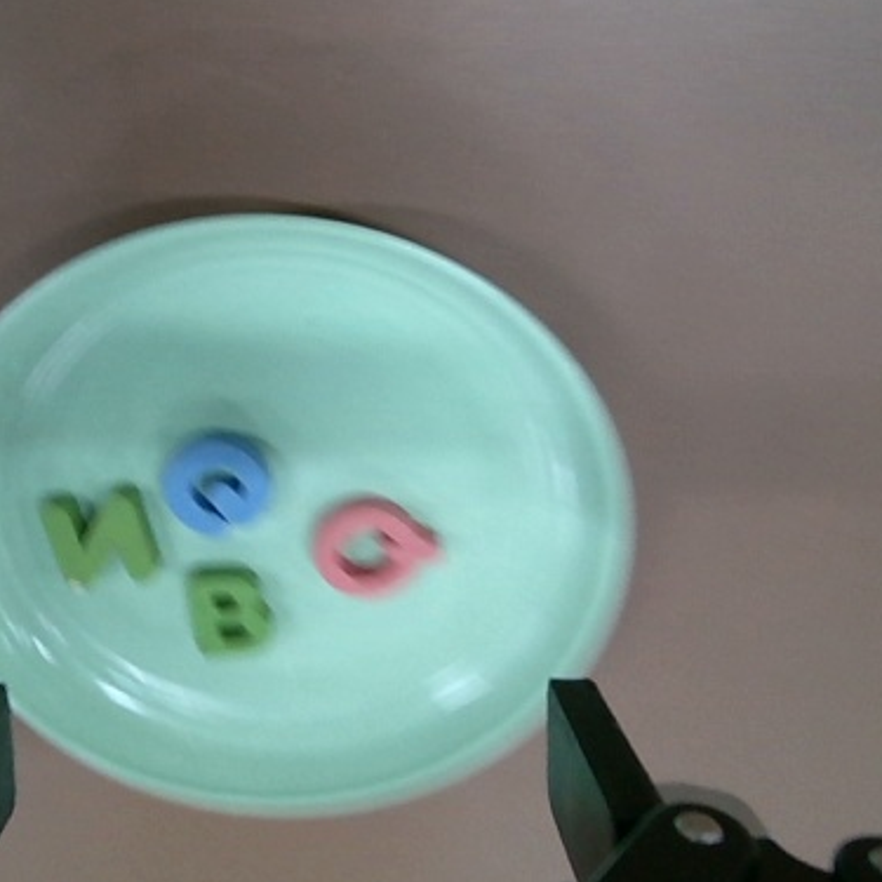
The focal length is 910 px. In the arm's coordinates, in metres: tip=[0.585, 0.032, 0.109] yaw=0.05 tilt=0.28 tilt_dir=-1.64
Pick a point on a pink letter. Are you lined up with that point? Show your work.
Pink letter: at (372, 546)
Spot straight below the gripper: (311, 426)
Gap right in the picture ≈ 0.018 m
Gap up in the picture ≈ -0.041 m
Picture right, in the arm's axes = (cos(yaw), sin(yaw)) = (cos(0.05), sin(0.05)) = (0.999, 0.050)
Picture up, in the arm's axes = (-sin(yaw), cos(yaw)) = (-0.050, 0.999)
Move = gap right · picture right + gap up · picture up = 0.018 · (0.999, 0.050) + (-0.041) · (-0.050, 0.999) = (0.020, -0.040) m
New position = tip + move = (0.585, 0.032) + (0.020, -0.040) = (0.605, -0.008) m
Length of the move = √(0.020² + (-0.040)²) = 0.045 m
Lined up (within 0.02 m)? 0.045 ≥ 0.02, so no
